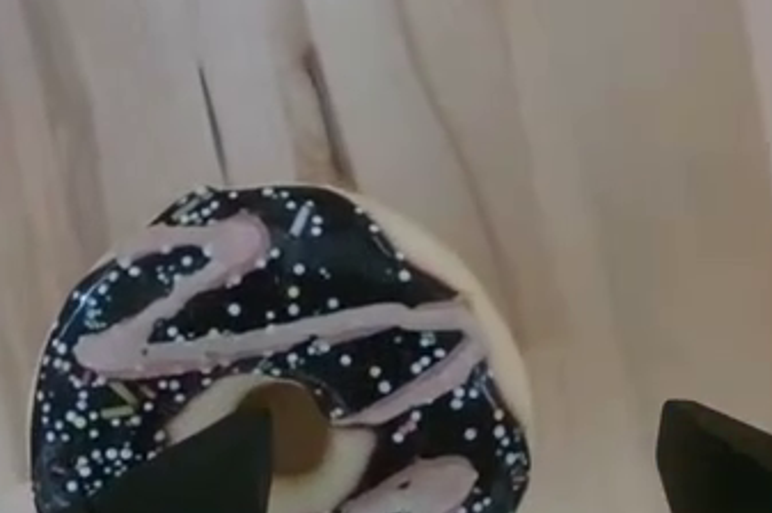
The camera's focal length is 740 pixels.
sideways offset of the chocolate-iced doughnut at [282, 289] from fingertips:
28 millimeters to the left.
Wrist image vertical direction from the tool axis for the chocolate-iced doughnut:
Up.
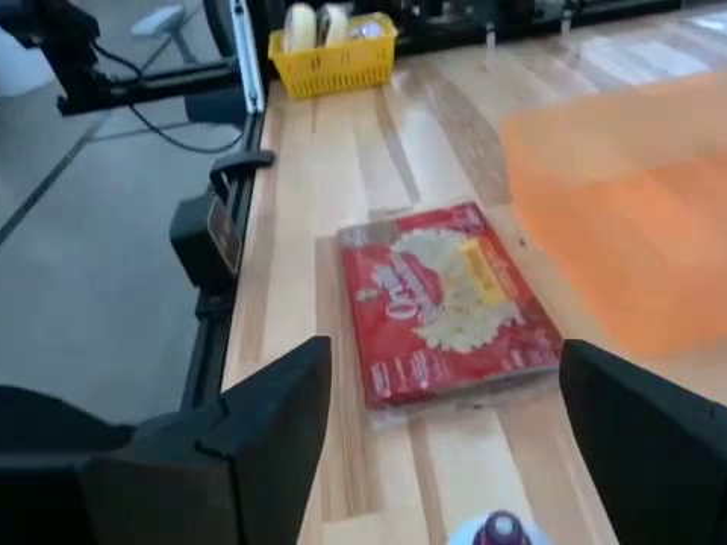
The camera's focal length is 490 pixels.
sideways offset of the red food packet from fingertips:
19 millimeters to the right.
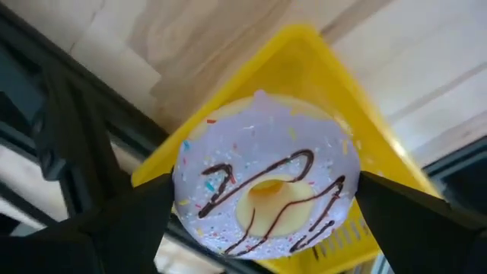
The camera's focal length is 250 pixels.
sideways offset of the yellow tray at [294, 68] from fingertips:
19 millimeters to the right.
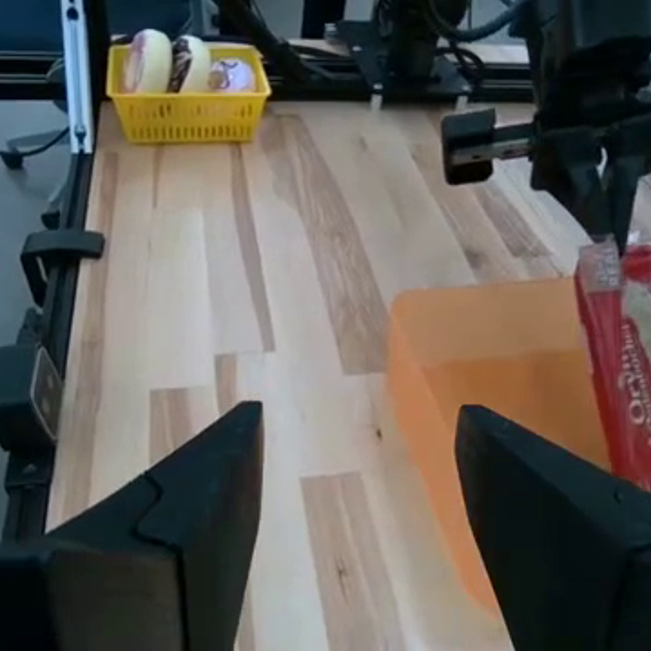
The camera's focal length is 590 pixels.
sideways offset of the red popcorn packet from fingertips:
184 millimeters to the right.
